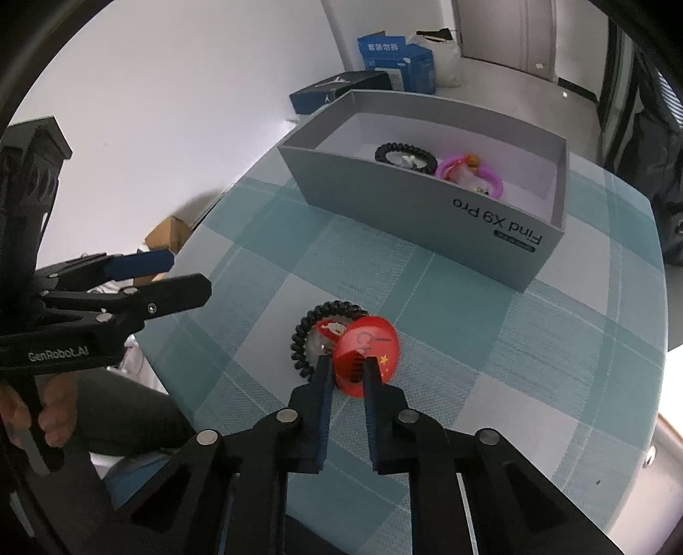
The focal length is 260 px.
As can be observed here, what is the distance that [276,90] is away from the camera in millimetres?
772

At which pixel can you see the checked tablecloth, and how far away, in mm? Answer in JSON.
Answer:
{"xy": [491, 363], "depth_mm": 128}

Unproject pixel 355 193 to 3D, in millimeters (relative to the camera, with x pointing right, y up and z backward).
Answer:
(4, 66, -160)

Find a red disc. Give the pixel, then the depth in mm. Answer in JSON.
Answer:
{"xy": [377, 338], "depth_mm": 125}

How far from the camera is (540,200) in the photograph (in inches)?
6.17

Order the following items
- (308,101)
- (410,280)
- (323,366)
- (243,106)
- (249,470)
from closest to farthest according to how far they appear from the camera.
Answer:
(249,470)
(323,366)
(410,280)
(243,106)
(308,101)

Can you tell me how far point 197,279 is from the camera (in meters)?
0.124

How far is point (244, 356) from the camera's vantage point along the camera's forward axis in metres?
0.167

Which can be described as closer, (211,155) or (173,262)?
(173,262)

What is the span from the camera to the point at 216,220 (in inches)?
9.43

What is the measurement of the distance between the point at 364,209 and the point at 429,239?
4.8 cm

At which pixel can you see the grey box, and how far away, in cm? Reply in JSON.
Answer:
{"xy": [410, 205], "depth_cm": 13.9}

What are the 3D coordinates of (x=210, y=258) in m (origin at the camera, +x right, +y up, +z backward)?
(-0.127, 0.035, -0.217)

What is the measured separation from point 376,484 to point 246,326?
0.437 feet

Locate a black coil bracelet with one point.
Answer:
(302, 336)

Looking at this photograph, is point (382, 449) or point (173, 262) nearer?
point (382, 449)

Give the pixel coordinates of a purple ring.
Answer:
[470,173]

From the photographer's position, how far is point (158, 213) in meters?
0.707

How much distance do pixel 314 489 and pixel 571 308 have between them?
0.191 m

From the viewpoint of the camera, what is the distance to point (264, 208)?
226 millimetres

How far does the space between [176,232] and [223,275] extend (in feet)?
2.123

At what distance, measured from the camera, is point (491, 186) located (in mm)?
170
